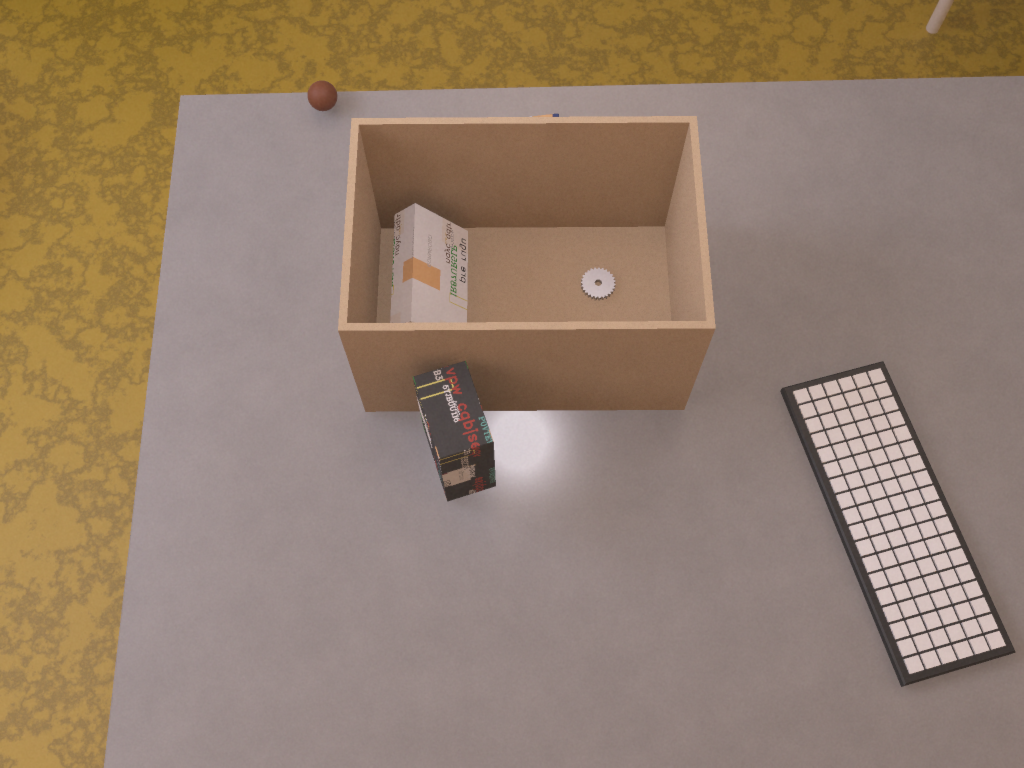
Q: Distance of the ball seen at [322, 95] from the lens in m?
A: Its depth is about 1.44 m.
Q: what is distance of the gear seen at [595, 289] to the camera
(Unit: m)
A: 1.35 m.
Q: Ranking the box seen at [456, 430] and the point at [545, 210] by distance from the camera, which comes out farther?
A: The point at [545, 210], by depth.
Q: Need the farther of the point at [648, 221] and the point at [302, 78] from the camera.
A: That would be the point at [302, 78].
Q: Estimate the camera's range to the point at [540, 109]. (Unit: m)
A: I'd say 1.47 m.
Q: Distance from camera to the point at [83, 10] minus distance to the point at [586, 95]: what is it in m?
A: By about 0.97 m.
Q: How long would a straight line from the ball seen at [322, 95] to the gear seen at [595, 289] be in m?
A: approx 0.45 m
